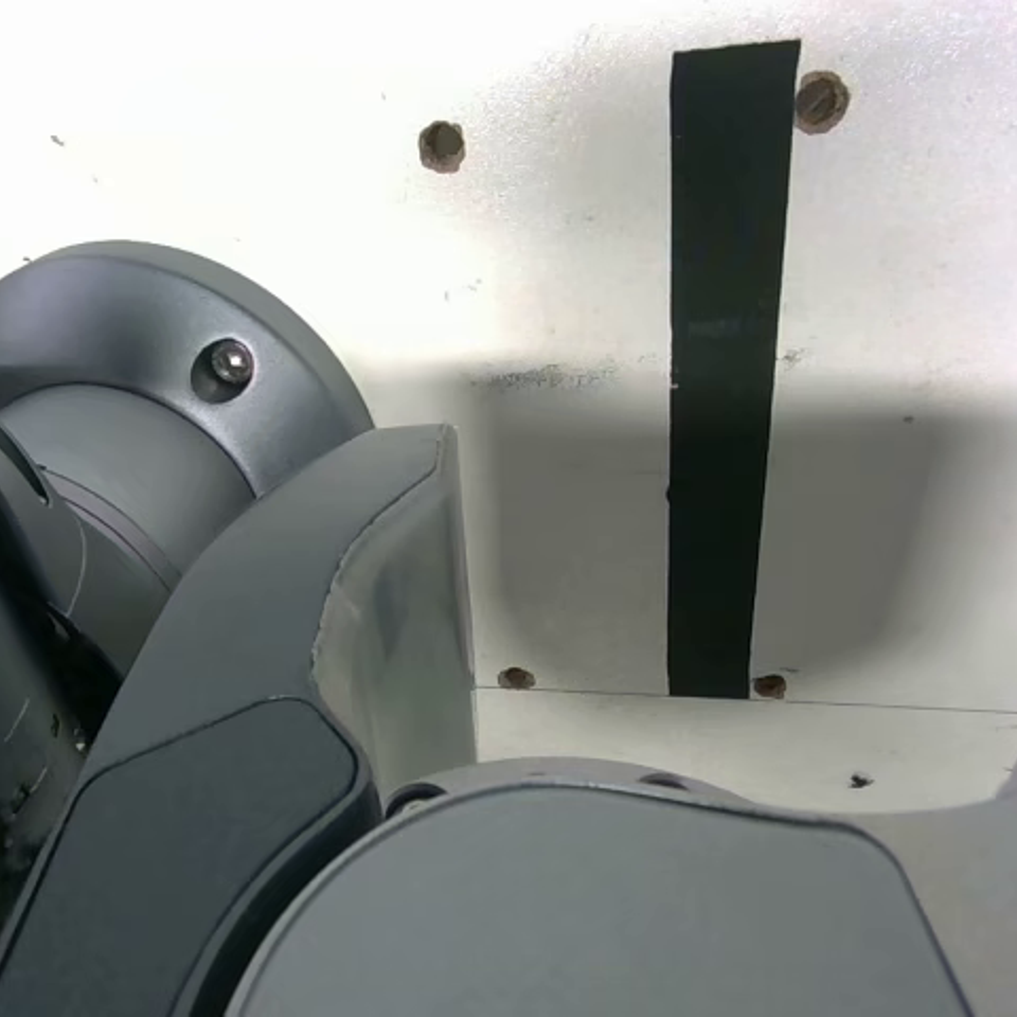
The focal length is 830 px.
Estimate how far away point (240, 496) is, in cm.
17.0
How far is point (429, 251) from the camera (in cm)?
16.2
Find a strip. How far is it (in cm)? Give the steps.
Position in the image: (723, 382)
Edge pixels: (670, 363), (773, 371)
Span in the image = √((773 - 670)² + (371 - 363)²) = 103 px
Actual span ≈ 2.0 cm
Distance from the camera = focal length × actual span / span in the image = 830 × 2.0 / 103 = 16.1 cm
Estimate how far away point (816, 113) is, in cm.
13.7
